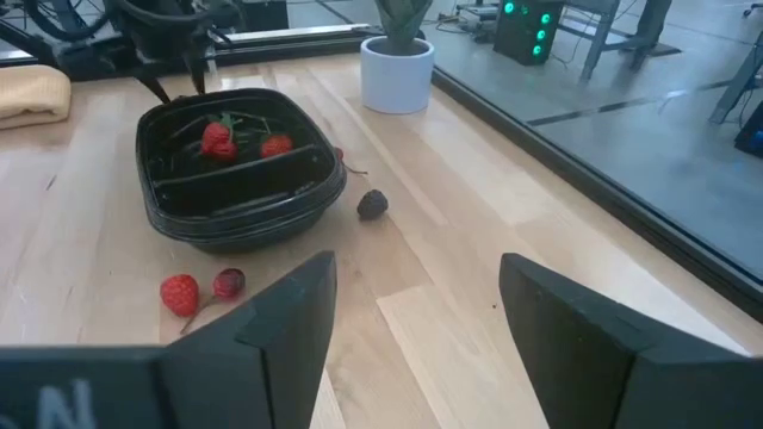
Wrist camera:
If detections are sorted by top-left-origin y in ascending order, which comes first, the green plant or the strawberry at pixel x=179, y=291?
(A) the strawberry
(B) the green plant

B

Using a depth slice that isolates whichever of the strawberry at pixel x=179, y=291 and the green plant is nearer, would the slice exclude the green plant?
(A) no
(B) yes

B

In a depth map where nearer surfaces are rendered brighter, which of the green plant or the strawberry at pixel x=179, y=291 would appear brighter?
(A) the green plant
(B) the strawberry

B

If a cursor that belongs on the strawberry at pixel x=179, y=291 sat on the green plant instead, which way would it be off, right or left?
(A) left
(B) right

B

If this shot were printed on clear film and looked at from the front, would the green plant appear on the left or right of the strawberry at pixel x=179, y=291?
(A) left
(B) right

B

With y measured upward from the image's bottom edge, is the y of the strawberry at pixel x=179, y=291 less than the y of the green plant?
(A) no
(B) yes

B

